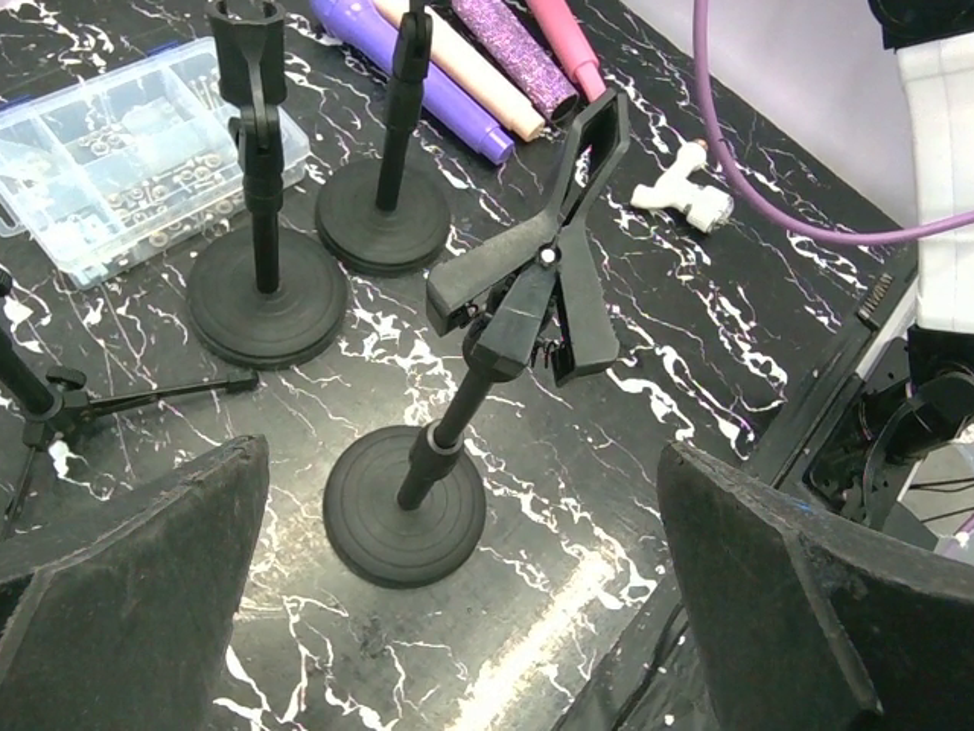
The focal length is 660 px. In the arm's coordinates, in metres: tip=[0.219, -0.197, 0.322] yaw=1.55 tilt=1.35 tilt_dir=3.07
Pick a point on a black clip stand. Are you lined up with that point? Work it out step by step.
Black clip stand: at (404, 510)
Going straight down, the gripper lands at: (354, 609)
Error right in the picture ≈ 0.027 m
Error up in the picture ≈ 0.061 m
Picture right, in the arm's axes = (cos(yaw), sin(yaw)) = (cos(1.55), sin(1.55)) = (0.021, 1.000)
Picture up, in the arm's axes = (-sin(yaw), cos(yaw)) = (-1.000, 0.021)
Move = error right * picture right + error up * picture up = 0.027 * (0.021, 1.000) + 0.061 * (-1.000, 0.021) = (-0.060, 0.028) m
Target = tip + move = (0.219, -0.197) + (-0.060, 0.028) = (0.159, -0.169) m
Distance to move = sqrt((-0.060)^2 + 0.028^2) = 0.066 m
Lined up (within 0.02 m)? 0.066 >= 0.02, so no
